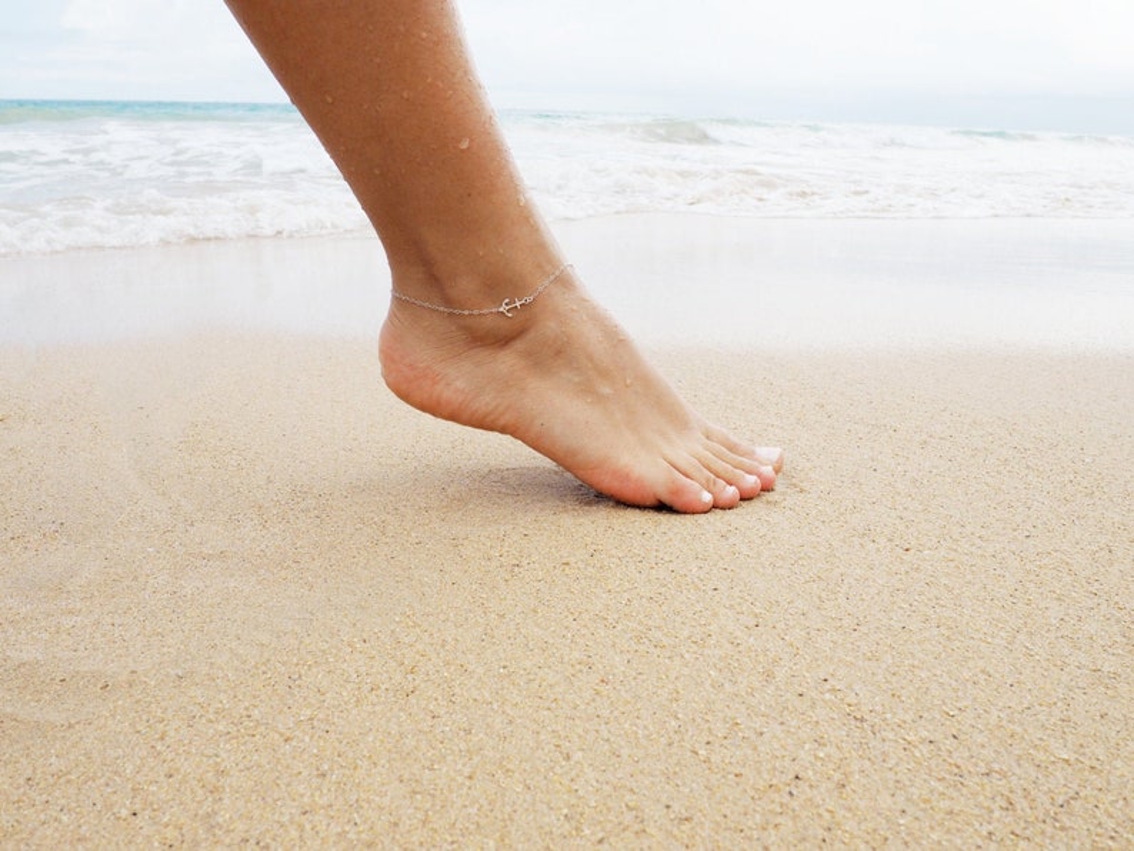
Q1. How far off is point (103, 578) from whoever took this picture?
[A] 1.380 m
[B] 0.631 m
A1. [B]

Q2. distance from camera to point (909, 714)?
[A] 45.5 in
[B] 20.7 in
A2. [B]

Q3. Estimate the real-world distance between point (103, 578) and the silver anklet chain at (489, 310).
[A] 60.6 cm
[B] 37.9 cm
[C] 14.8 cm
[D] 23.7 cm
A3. [D]

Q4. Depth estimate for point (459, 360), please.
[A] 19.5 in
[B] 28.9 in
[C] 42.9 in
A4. [B]

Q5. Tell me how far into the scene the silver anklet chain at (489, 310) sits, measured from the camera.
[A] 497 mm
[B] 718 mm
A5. [B]

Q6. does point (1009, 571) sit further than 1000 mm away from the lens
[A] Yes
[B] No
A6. [B]

